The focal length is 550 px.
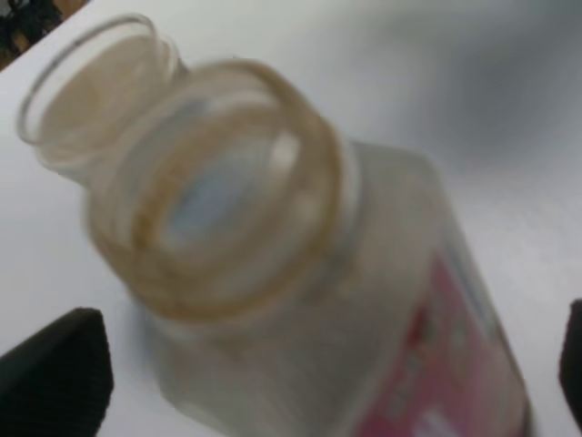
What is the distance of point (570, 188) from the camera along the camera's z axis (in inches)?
7.99

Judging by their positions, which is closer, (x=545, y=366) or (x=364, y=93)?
(x=545, y=366)

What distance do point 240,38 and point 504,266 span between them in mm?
203

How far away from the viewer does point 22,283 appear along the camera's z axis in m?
0.320

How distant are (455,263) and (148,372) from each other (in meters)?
0.139

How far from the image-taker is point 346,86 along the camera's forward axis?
0.893 feet

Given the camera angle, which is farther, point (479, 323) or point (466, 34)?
point (466, 34)

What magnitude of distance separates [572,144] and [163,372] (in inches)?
7.40

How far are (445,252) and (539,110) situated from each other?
72 mm

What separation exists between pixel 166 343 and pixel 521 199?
6.15 inches

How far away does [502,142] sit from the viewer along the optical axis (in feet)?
0.733

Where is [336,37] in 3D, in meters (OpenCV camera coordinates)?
(0.024, -0.093, 0.291)

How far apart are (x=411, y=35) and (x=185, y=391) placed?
19.3 cm

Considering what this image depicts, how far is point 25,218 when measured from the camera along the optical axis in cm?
34.2

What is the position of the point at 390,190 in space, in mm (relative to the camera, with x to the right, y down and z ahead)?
(41, -10, 228)

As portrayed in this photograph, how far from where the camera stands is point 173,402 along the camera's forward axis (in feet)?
0.753

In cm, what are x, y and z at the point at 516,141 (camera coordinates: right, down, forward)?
(9.0, -2.9, 22.1)

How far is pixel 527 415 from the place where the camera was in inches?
6.82

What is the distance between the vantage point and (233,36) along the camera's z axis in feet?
1.074

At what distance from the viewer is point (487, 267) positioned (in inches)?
7.94

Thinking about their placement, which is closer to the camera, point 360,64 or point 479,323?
point 479,323
